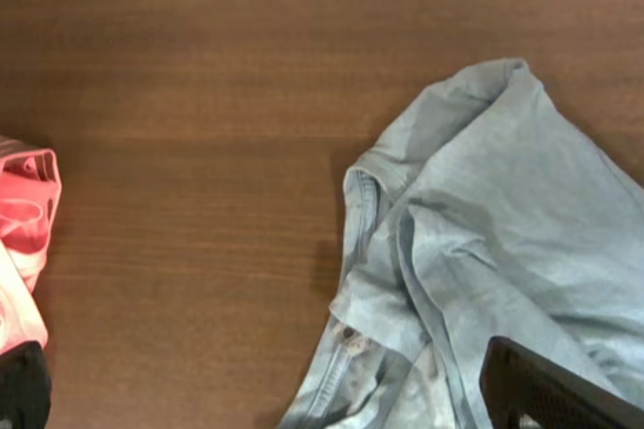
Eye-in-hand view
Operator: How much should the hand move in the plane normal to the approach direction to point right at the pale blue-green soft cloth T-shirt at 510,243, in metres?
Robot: right 0.152m, then down 0.072m
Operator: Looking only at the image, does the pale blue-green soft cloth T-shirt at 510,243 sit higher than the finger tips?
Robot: yes
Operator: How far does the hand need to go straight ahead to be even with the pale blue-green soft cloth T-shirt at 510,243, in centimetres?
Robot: 17.0cm
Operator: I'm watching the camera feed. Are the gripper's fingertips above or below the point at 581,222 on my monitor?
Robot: below
